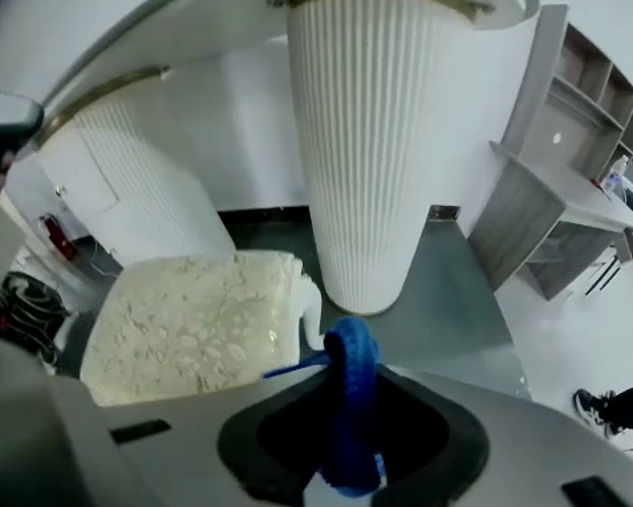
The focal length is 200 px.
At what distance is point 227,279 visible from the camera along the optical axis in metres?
0.24

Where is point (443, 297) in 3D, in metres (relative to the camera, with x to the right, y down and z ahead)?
(0.439, 0.155, 0.592)

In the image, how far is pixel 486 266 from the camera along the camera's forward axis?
680mm

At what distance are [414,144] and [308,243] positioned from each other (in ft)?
2.25

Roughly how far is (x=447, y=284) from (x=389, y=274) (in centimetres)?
35.4

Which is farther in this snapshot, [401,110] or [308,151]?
[308,151]

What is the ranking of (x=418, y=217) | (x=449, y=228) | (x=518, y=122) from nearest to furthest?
1. (x=418, y=217)
2. (x=518, y=122)
3. (x=449, y=228)

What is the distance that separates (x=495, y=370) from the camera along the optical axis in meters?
0.40

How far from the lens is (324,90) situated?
228mm

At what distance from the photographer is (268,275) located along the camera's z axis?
0.24 m

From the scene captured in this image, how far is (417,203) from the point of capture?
30.7cm

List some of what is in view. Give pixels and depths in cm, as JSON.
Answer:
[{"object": "seat", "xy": [187, 323], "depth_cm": 21.2}, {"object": "bunched blue cloth", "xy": [352, 382], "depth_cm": 9.1}]

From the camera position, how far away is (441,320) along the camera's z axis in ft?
1.79

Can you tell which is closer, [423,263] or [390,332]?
[390,332]

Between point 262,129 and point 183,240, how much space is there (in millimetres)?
471

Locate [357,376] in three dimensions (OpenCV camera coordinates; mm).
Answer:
(19, 64, 91)

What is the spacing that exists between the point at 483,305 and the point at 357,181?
25.60 inches

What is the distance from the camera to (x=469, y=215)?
78.0cm
